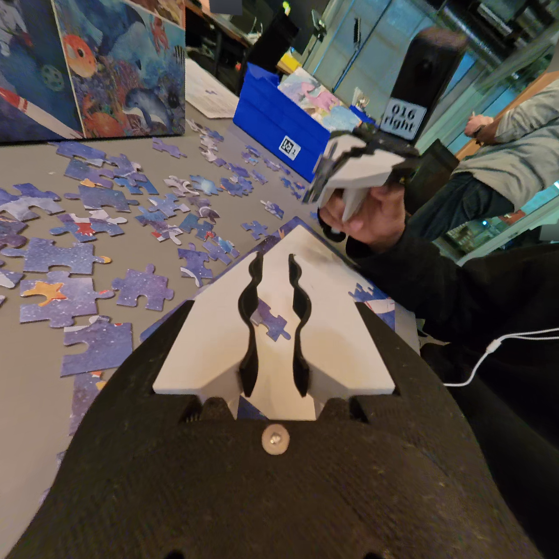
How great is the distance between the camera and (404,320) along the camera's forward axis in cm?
36.4

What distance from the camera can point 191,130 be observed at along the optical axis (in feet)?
1.212

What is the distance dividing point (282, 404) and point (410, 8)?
7.278 m

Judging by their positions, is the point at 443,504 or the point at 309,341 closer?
the point at 443,504

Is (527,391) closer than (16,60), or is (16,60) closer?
(16,60)

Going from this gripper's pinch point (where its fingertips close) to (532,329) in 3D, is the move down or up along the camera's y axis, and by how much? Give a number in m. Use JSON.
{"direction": "down", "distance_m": 0.073}

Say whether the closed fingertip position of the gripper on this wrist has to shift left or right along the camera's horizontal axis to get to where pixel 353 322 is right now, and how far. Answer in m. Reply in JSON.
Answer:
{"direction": "right", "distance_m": 0.027}

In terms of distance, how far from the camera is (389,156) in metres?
0.210

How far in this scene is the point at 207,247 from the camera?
9.00 inches

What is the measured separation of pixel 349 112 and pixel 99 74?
62.2 cm

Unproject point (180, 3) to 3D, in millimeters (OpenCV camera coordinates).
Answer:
(-111, -307, 261)

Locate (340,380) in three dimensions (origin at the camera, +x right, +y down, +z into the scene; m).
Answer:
(0.017, 0.028, 0.066)

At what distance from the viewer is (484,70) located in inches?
170.36

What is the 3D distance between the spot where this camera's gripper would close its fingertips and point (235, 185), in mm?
228

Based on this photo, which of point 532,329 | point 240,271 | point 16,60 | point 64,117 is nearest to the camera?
point 240,271

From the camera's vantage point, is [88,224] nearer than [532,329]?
Yes

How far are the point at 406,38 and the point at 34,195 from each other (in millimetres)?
6642

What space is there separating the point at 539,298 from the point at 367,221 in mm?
233

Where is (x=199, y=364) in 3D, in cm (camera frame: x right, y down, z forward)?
(-2.4, 2.5, 7.0)

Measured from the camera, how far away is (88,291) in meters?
0.147

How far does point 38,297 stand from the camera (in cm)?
13.1

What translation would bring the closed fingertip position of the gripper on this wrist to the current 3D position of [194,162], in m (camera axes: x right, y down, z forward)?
(-0.115, -0.143, 0.162)

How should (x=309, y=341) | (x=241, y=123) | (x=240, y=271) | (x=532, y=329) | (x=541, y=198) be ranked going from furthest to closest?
(x=541, y=198), (x=241, y=123), (x=532, y=329), (x=240, y=271), (x=309, y=341)

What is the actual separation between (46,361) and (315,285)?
138 mm

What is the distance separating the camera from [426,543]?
0.124 ft

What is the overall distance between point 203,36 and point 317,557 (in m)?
2.916

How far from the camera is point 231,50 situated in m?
2.071
